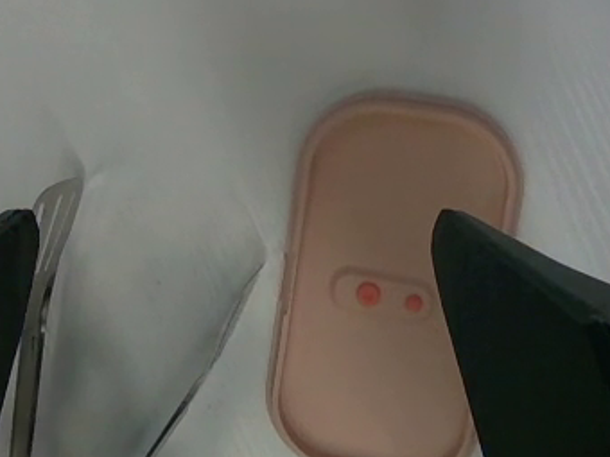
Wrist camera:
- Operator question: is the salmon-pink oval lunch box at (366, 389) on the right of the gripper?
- Yes
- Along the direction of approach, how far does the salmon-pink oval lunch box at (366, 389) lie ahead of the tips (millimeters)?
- Approximately 44 mm
